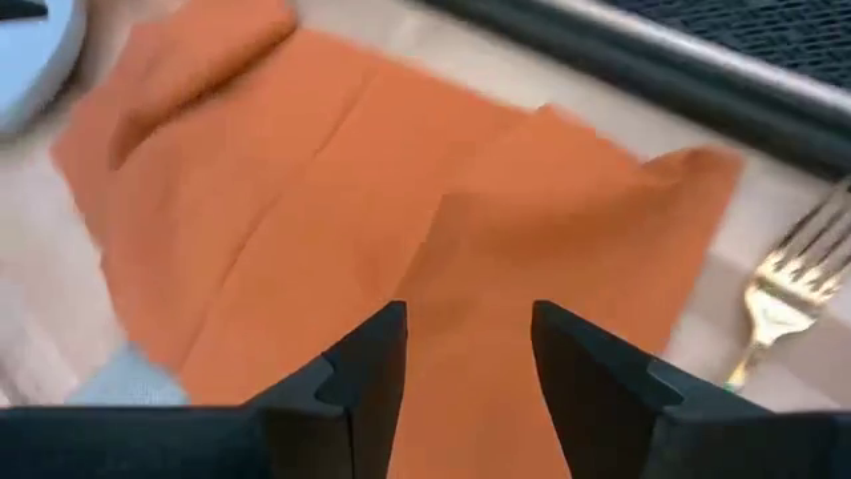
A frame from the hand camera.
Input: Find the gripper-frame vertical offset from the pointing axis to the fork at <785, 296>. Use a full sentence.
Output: The gripper's vertical error to the fork at <785, 296>, expressed in its own frame, is 2.6 cm down.
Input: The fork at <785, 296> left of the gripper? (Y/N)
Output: N.
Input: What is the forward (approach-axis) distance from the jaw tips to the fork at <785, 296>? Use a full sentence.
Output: For the fingertips to be even with the fork at <785, 296>, the arm must advance 6.1 cm.
